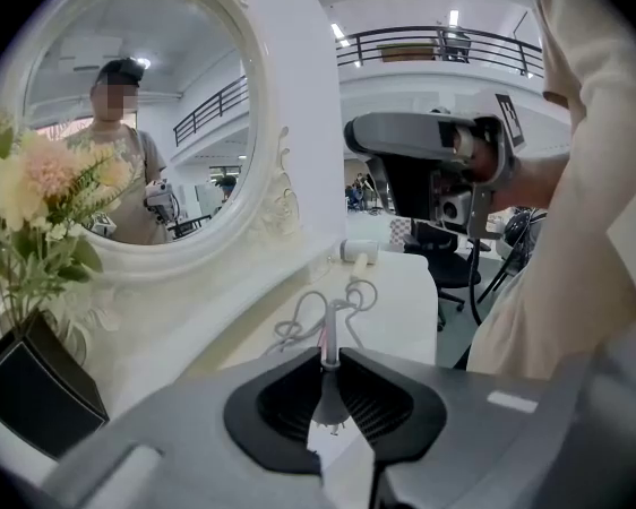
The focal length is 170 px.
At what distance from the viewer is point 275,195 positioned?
0.463 m

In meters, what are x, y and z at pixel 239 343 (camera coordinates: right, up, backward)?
(-0.148, -0.163, -0.280)

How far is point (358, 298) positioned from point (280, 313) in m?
0.181

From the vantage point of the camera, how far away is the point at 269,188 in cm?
44.2

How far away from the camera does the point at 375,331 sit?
0.287 meters

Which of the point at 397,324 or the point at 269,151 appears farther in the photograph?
the point at 269,151

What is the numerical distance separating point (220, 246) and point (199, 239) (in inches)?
1.71

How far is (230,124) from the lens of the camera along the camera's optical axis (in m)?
2.989

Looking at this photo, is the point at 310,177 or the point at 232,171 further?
the point at 232,171

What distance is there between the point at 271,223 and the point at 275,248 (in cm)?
6.9

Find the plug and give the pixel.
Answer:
(329, 407)

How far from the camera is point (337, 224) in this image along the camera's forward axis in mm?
959

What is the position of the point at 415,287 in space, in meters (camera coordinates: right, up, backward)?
(0.258, -0.087, -0.403)

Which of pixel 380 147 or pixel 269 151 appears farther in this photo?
pixel 269 151

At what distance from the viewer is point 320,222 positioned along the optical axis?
0.758 metres

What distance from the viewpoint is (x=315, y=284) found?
1.514ft

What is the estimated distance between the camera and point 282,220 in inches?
19.40

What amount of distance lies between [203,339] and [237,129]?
4.444 metres
